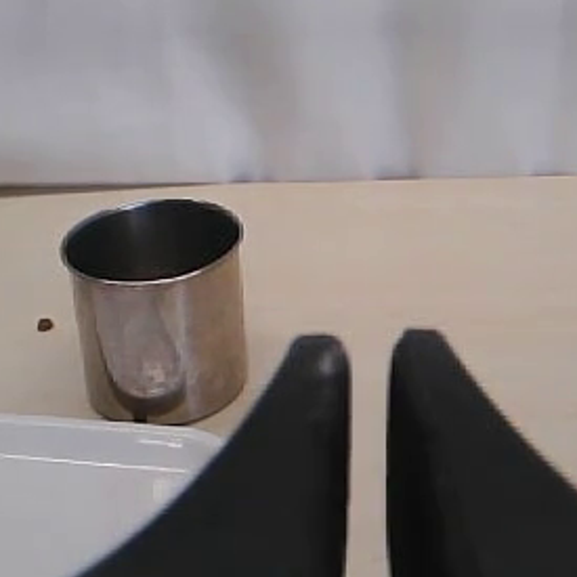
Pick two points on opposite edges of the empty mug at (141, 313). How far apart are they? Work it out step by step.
Real size ≈ 7.7 cm
Opposite edges: (76, 315), (242, 310)
Apparent size = √((242 − 76)² + (315 − 310)²) = 166 px
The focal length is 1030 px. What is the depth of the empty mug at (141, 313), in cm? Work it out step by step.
Depth = focal length × real size / apparent size = 1030 × 7.7 / 166 = 47.8 cm
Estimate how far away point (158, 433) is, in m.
0.460
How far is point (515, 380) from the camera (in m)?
0.511
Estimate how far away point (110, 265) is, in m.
0.513
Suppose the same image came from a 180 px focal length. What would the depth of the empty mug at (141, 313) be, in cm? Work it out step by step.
Depth = focal length × real size / apparent size = 180 × 7.7 / 166 = 8.3 cm
